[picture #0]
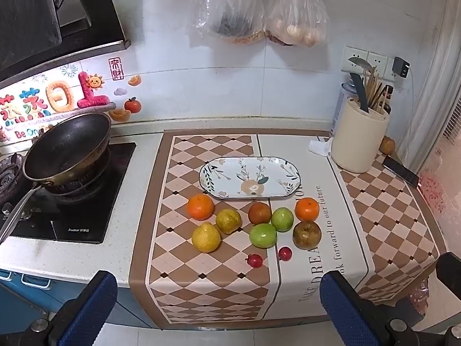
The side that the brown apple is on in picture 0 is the right.
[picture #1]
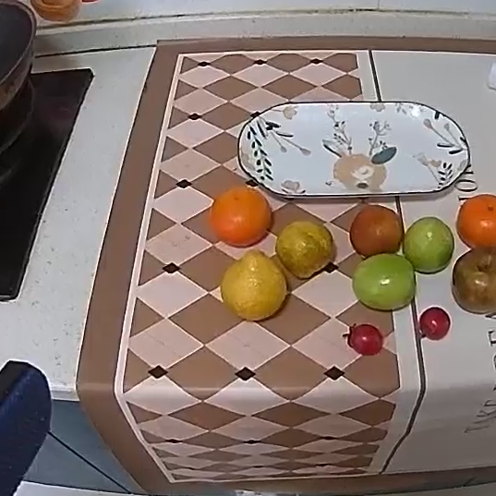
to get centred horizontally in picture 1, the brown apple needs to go left.
